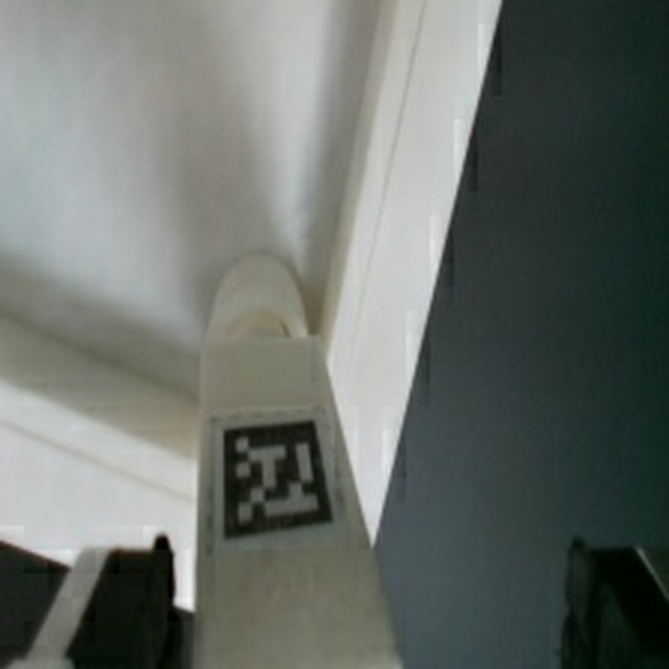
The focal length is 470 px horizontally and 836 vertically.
the point at [255, 425] distance to camera (centimeters): 10
real distance the point at [359, 177] to the point at [473, 258] (centimeters): 6
the point at [79, 58] camera distance (centimeters): 14
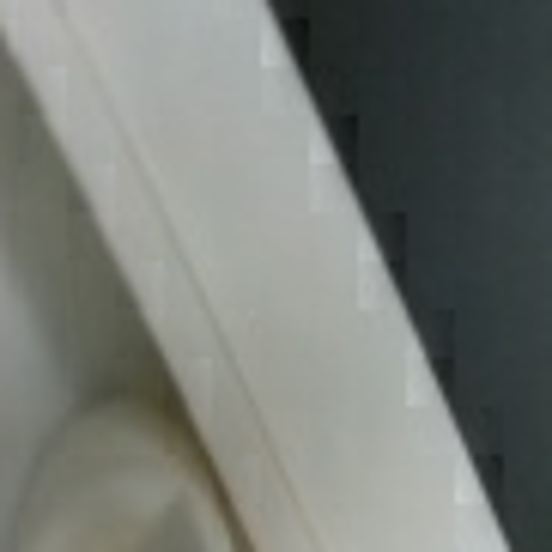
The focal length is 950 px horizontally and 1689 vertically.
the point at [536, 312] distance to camera (centimeters): 16
real distance the point at [409, 94] to the point at [506, 172] (centimeters): 2
the point at [524, 81] camera distance (centimeters): 16
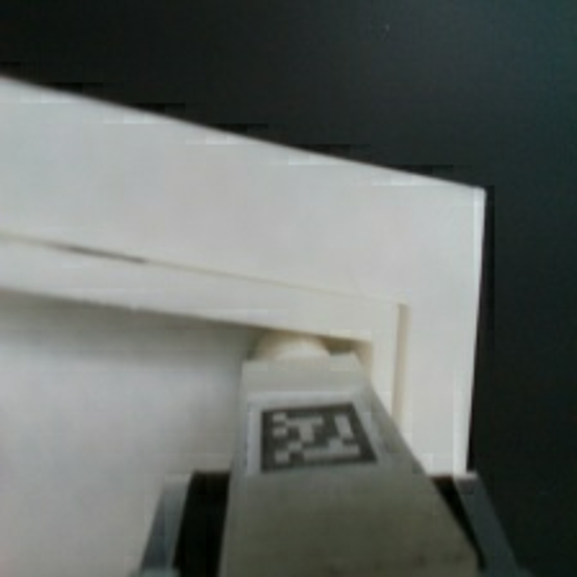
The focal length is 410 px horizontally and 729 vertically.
the point at [207, 387] distance to camera (centimeters): 13
real distance the point at [493, 243] to the point at [428, 233] (centimeters): 5
the point at [359, 47] camera distance (centimeters): 13
